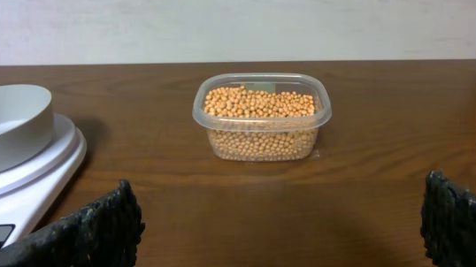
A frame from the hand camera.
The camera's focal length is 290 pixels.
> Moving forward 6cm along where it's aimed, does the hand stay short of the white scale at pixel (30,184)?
Yes.
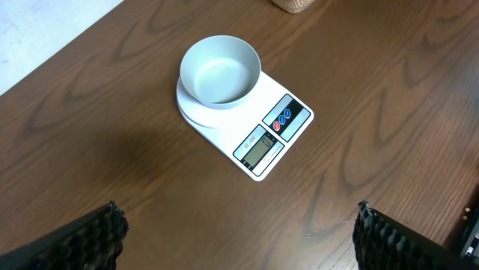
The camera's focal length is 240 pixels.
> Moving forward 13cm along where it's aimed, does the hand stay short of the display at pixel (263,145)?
Yes.
